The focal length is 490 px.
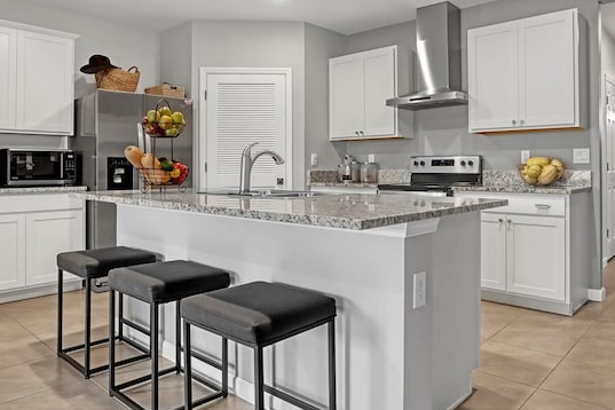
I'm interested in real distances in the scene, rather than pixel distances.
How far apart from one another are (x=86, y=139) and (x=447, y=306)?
362 cm

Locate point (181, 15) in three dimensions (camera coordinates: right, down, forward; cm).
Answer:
(-126, -189, 479)

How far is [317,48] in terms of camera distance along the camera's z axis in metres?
5.25

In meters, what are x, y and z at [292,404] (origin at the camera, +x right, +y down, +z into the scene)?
(-0.06, 0.82, 2.01)

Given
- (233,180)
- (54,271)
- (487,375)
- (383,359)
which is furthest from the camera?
(233,180)

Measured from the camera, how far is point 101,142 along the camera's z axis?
4.23 m

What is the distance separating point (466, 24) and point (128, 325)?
399cm

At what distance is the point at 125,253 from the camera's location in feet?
8.75

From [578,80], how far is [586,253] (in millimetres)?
1387

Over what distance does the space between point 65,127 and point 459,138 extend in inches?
146

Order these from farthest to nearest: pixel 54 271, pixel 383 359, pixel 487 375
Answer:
pixel 54 271
pixel 487 375
pixel 383 359

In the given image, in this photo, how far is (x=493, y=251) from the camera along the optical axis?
4.00 meters

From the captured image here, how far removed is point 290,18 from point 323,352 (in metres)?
3.91

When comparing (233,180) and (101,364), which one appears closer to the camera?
(101,364)

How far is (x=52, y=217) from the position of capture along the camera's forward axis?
4.06 meters

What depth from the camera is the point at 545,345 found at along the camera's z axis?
3056mm

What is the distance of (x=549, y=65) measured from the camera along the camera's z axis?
3.96 meters

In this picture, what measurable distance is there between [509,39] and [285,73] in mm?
2125

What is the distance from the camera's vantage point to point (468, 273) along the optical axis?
2.22m

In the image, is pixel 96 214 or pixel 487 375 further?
pixel 96 214

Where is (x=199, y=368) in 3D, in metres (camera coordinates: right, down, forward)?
(-0.56, 0.84, 2.51)

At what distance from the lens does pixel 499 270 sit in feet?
13.0

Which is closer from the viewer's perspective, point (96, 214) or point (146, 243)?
point (146, 243)
